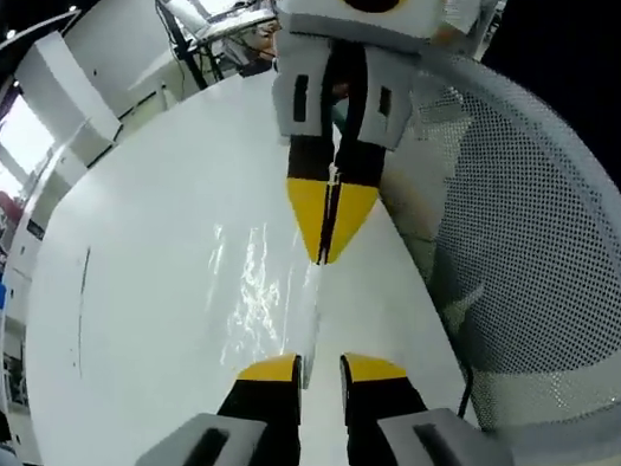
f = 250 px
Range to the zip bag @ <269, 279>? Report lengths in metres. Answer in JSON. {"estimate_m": 0.267}
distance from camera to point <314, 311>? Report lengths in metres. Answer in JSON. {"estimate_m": 0.238}
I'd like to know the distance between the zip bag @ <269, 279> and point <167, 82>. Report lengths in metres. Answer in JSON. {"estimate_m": 2.403}
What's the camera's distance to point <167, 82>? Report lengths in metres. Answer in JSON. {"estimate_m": 1.711}
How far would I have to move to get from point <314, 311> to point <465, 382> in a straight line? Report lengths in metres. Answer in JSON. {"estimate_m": 0.166}
